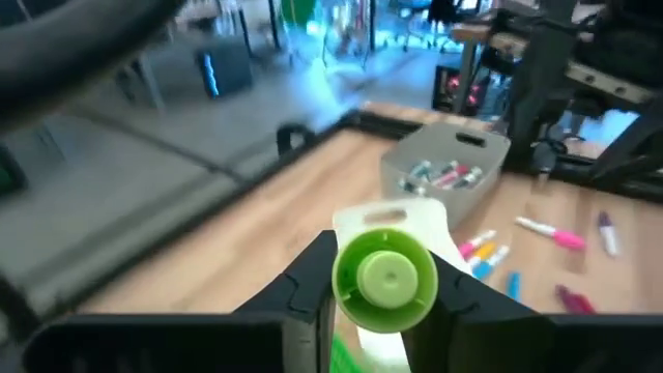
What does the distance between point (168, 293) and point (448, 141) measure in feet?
1.68

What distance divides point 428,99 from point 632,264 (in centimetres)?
292.7

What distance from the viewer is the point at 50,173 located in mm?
2491

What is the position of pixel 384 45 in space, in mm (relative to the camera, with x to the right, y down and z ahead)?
(705, -2000, 4621)

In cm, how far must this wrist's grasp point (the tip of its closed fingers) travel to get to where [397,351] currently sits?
21.1

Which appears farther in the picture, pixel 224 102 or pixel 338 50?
pixel 338 50

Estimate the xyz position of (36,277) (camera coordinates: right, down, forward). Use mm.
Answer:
(-1466, 431, 1640)

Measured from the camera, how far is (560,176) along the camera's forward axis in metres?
0.57

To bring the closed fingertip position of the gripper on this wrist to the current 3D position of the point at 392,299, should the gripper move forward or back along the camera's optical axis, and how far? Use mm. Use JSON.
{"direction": "back", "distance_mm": 43}

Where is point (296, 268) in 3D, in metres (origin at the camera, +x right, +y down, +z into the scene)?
(-0.009, 0.018, 0.077)

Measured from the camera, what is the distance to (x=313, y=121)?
2.93m

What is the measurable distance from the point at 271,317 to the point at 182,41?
438.8 centimetres

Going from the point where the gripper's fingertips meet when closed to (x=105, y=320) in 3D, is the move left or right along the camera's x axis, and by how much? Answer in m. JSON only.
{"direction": "left", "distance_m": 0.034}

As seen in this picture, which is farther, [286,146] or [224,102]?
[224,102]

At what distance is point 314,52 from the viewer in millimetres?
4496

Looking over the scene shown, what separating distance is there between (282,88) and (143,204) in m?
2.10

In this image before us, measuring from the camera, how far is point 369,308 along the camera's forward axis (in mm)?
69

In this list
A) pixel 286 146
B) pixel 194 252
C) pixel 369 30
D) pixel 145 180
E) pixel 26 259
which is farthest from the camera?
pixel 369 30

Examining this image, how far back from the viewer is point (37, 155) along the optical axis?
2751mm

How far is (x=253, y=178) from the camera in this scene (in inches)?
24.02

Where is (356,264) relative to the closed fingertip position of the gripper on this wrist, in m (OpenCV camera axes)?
(-0.005, -0.003, -0.036)

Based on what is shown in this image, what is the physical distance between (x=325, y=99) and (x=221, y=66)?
1.17 meters

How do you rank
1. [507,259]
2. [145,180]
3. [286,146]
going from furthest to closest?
[145,180] > [286,146] > [507,259]

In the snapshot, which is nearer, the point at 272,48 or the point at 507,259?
the point at 507,259

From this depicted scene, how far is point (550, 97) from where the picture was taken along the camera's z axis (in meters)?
0.26

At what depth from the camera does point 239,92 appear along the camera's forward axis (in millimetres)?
3669

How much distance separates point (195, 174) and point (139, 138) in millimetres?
991
